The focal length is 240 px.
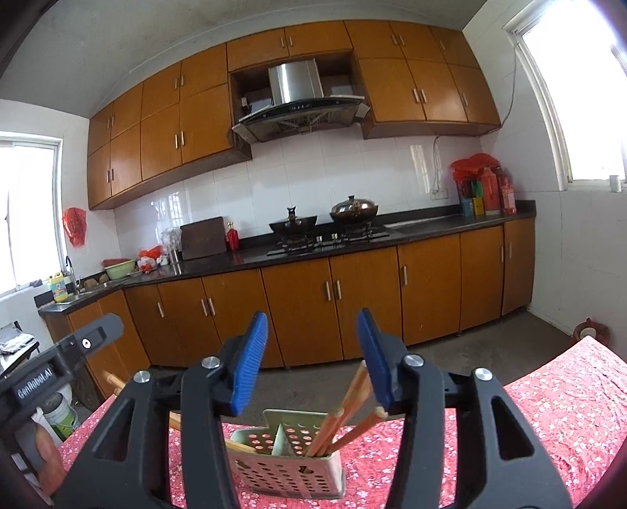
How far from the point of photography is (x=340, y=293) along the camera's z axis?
134.5cm

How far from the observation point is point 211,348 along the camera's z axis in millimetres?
1450

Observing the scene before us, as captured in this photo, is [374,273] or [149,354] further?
[149,354]

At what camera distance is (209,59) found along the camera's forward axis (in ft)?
4.22

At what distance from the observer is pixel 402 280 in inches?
51.94

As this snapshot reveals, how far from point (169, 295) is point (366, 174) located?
168.5cm

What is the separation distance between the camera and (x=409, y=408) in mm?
63

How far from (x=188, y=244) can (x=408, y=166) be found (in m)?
1.92

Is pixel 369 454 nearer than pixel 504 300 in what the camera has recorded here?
Yes

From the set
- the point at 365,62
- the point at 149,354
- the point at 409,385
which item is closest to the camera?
the point at 409,385

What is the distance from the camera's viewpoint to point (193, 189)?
1.85 meters

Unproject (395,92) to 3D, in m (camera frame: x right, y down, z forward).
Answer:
(0.562, -1.108, 1.310)

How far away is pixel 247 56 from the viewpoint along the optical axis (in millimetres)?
1284

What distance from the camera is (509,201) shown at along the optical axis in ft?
4.17

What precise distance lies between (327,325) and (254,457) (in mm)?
1241

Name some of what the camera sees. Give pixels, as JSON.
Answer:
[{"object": "holder", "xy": [282, 466]}]

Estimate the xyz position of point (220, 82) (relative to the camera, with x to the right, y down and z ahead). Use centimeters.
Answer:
(-66.9, -124.4, 132.7)

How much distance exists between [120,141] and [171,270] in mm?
1270
